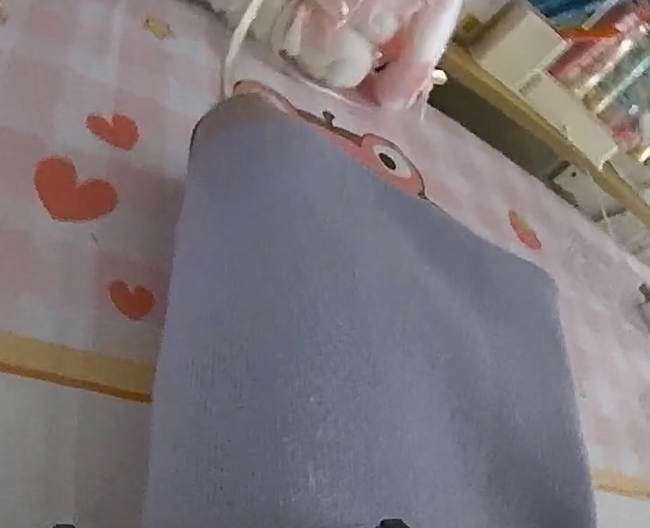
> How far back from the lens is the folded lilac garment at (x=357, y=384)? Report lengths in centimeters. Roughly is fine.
That's 18 cm.
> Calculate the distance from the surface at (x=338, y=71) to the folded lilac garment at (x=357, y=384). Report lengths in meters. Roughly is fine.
It comes to 0.29 m.
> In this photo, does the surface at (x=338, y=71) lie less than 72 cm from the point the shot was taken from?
yes
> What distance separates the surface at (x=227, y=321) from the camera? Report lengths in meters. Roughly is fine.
0.18 m from the camera.
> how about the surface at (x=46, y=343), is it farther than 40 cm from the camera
no
